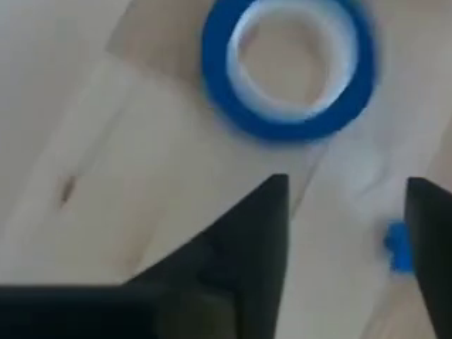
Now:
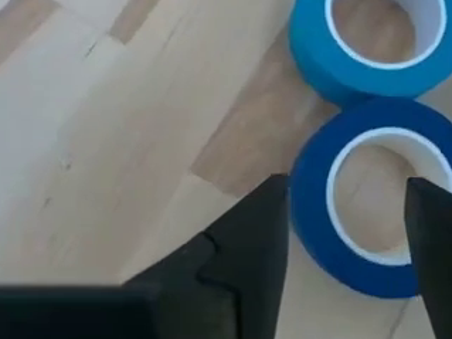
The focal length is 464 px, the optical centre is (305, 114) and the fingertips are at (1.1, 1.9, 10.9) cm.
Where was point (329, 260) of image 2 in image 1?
[234, 115]
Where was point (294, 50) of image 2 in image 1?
out of view
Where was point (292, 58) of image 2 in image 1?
out of view
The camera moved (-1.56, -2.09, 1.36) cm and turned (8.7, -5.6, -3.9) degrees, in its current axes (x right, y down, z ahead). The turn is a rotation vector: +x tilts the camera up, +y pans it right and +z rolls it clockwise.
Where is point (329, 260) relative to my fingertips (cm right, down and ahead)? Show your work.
In image 1: (234, 115)
Lens distortion: small
With the camera's turn undone = (234, 115) rotated by (-8.7, 5.6, 3.9) degrees = (277, 182)
Disparity in y = 182 - 260 = -78 px
Pixels from centre = 182 - 114 = 68 px
Depth = (focal length * move down - pixels from centre * move ahead) / disparity = (464 * (-2.09) - 68 * 1.36) / (-78) = (-969.76 - 92.48) / (-78) = -1062.24 / (-78) = 13.6 cm
Right of the camera = (x - centre x) * depth / focal length = (329 - 305) * 13.6 / 464 = 0.7 cm
Down from the camera = (y - centre y) * depth / focal length = (260 - 114) * 13.6 / 464 = 4.3 cm
From the fingertips = (right, down, depth) - fingertips = (0.7, 4.3, 13.6) - (1.1, 1.9, 10.9) = (-0.4, 2.4, 2.7) cm
Between the fingers? no
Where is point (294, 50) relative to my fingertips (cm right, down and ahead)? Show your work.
In image 1: out of view, so can't triangulate
Depth ≈ 16.6 cm
Right of the camera = (x - centre x) * depth / focal length = (294 - 305) * 16.6 / 464 = -0.4 cm
Down from the camera = (y - centre y) * depth / focal length = (50 - 114) * 16.6 / 464 = -2.3 cm
From the fingertips = (right, down, depth) - fingertips = (-0.4, -2.3, 16.6) - (1.1, 1.9, 10.9) = (-1.5, -4.2, 5.7) cm
Between the fingers? no
